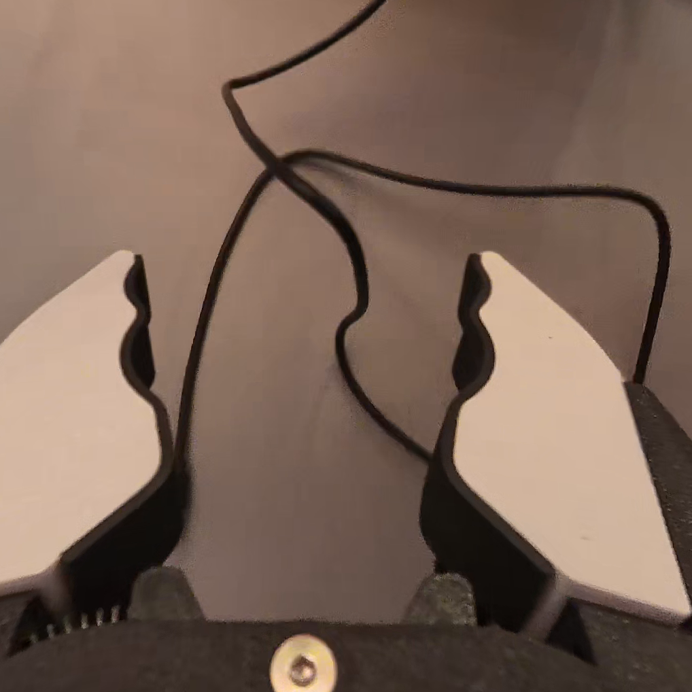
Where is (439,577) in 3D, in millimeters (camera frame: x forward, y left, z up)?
(64, -10, -24)

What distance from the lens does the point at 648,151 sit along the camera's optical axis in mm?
306

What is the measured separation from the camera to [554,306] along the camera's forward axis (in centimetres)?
10.9

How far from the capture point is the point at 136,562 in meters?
0.072

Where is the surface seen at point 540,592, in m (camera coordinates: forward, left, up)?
(0.067, -0.021, -0.027)

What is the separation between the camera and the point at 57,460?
0.073 metres

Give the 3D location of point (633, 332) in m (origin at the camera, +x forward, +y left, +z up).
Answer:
(0.302, -0.151, 0.011)

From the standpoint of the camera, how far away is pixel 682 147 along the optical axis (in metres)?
0.308

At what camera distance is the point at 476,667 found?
54mm

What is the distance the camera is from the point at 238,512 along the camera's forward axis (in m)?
0.280

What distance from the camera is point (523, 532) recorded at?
7.0 cm

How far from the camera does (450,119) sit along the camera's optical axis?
0.973 feet
